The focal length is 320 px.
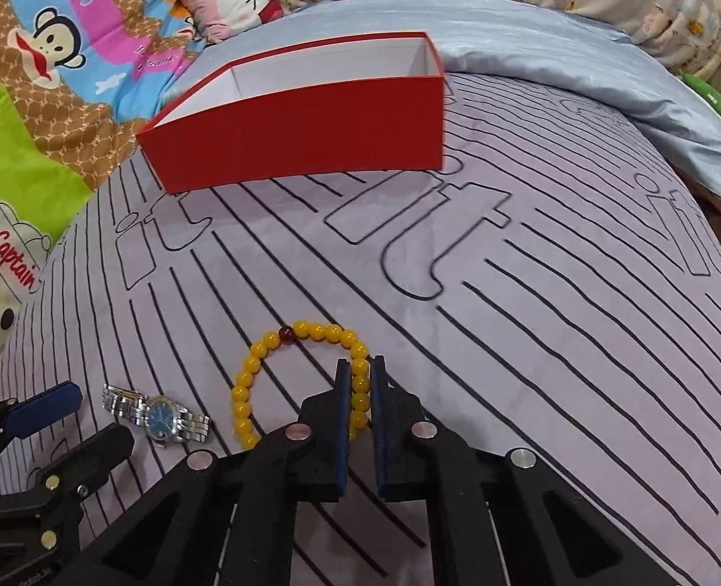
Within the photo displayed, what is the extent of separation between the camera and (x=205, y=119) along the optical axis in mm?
170

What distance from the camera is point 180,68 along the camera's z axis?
1.407 ft

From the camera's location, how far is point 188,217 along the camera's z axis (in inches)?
8.09

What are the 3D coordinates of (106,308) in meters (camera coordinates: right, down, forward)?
(-0.177, 0.011, 0.170)

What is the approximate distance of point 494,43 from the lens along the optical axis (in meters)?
0.303

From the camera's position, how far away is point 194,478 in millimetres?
57

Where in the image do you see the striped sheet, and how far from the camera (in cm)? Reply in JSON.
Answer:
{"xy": [541, 332], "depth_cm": 12.4}

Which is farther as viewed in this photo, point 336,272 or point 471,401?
point 336,272

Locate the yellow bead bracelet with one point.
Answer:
(258,357)

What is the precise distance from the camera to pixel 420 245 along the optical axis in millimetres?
160

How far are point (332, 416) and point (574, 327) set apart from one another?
0.113 meters

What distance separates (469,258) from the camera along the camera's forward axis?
0.498 ft

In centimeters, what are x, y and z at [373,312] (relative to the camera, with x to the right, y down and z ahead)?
(0.6, 0.9, 14.3)

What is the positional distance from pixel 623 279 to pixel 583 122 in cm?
20.2

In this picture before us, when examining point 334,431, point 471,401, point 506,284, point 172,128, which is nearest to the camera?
point 334,431

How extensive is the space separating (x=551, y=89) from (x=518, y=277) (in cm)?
31.3

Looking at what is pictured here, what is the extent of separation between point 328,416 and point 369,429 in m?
0.036

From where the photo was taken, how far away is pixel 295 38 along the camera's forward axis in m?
0.419

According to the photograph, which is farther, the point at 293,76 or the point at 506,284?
the point at 293,76
